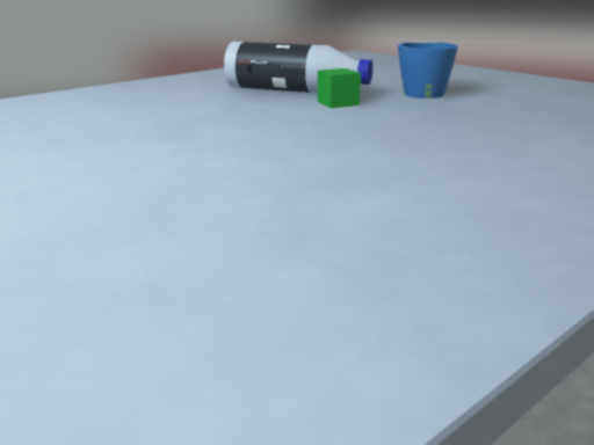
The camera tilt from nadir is 67°.
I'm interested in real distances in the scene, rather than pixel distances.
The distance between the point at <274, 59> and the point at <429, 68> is 19.0 cm.
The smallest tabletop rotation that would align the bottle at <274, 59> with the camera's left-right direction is 19°.
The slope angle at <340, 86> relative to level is 90°.
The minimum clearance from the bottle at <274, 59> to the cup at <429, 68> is 3.2 cm.
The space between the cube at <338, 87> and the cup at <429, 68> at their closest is 7.0 cm.
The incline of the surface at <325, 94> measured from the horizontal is 90°.
